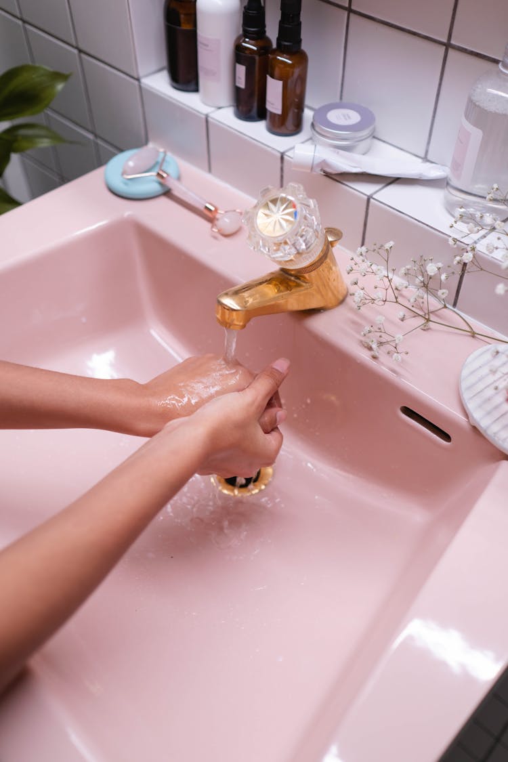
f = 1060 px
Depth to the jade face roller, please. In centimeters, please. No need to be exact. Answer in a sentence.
The camera is 108 centimeters from the jade face roller.
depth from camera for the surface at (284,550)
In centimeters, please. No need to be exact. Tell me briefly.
Looks like 94 centimeters.
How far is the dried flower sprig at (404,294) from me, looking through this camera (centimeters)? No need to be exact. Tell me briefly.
About 98 centimeters.
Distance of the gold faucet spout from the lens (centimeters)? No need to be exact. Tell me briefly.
Close to 90 centimeters.
